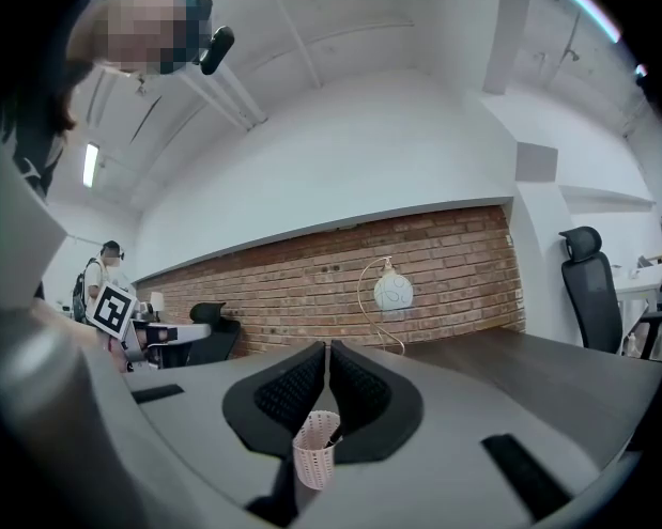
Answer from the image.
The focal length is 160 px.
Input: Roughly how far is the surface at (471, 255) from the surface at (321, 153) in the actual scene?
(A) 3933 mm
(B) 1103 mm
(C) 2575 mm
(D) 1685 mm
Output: (B)
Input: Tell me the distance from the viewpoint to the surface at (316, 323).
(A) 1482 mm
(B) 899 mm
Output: (B)
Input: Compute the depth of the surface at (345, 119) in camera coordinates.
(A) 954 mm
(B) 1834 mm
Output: (A)
